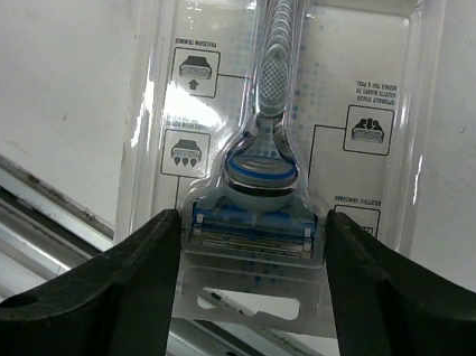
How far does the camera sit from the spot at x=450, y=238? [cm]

I'd estimate 22.9cm.

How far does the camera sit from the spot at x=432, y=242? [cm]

I'd estimate 23.2cm.

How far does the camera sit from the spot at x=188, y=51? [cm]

I'd estimate 14.8cm.

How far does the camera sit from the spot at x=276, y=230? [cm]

I'd estimate 14.1cm.

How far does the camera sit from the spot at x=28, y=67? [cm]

I'd estimate 24.9cm.

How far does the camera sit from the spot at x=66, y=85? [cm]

I'd estimate 24.7cm.

